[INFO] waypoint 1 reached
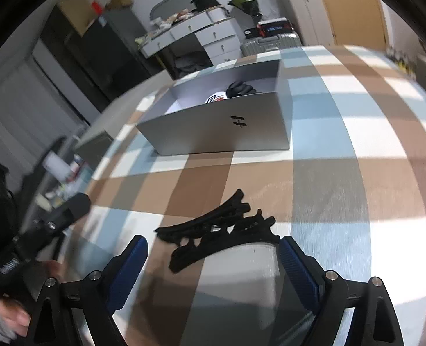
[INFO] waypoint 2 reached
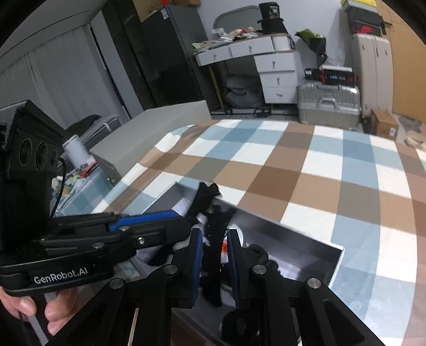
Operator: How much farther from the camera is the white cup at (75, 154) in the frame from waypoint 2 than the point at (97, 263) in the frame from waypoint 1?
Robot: 0.769 meters
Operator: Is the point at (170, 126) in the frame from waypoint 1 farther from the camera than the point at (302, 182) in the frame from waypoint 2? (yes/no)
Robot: no
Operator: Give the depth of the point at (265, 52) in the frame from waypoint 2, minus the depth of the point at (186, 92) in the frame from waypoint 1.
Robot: 0.929 meters
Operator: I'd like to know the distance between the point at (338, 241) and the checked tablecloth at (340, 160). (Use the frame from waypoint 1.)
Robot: 0.074 meters
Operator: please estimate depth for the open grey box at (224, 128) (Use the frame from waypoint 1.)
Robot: 0.178 meters
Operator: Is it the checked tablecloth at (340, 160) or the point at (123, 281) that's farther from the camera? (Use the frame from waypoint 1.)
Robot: the checked tablecloth at (340, 160)
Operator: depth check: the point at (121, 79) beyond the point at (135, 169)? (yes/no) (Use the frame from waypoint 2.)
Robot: yes
